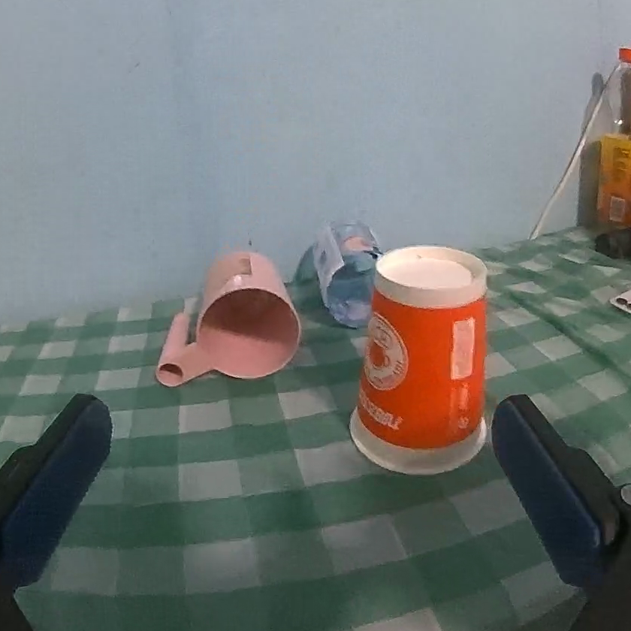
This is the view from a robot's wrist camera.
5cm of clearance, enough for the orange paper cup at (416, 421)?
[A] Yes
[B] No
B
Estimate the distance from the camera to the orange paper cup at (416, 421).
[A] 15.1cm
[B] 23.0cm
B
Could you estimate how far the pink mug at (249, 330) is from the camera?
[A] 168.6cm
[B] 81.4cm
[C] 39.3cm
C
